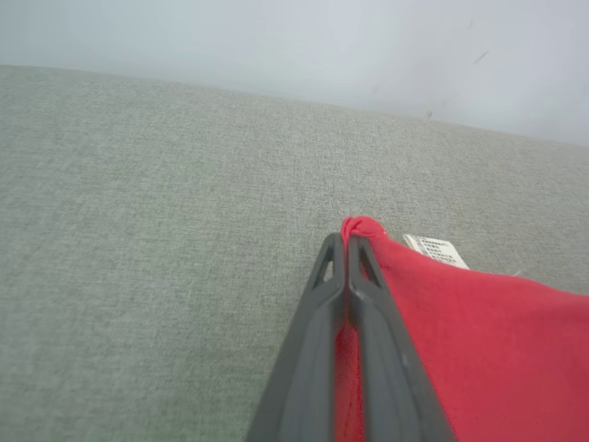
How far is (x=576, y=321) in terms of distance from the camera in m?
0.127

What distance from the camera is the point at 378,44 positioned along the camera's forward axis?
0.344 m

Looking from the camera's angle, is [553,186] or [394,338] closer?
[394,338]

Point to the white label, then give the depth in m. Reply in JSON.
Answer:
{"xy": [434, 251], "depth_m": 0.149}

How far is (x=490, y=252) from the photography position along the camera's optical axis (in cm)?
15.4

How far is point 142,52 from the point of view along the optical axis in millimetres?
370

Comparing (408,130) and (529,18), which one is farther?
(529,18)

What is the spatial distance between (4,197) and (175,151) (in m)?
0.078

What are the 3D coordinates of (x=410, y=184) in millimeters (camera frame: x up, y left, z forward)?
(23, -73, 182)

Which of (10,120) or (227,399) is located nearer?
(227,399)

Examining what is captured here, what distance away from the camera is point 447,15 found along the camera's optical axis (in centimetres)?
31.4

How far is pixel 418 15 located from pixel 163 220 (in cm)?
34.7

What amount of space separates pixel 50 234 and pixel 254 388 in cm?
10.9

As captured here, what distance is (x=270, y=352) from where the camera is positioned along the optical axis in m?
0.113

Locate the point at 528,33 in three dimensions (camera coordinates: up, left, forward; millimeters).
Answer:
(224, -275, 316)

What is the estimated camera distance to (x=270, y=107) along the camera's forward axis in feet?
0.725

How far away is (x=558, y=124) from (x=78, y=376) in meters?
0.594

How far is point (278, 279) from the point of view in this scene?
0.131 meters
